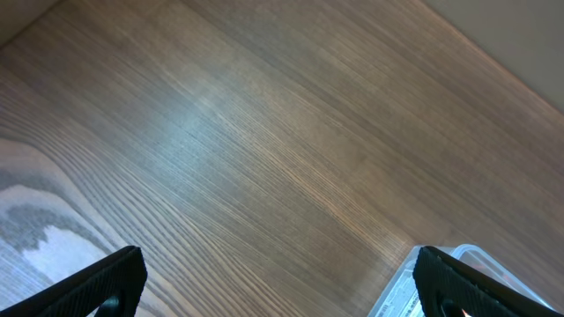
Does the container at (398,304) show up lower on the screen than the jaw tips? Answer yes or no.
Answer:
Yes
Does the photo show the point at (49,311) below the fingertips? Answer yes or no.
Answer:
Yes
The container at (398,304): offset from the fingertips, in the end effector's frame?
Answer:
Right 0.154 m, then down 0.268 m, then forward 0.184 m
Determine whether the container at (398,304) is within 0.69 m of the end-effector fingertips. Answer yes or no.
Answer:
Yes
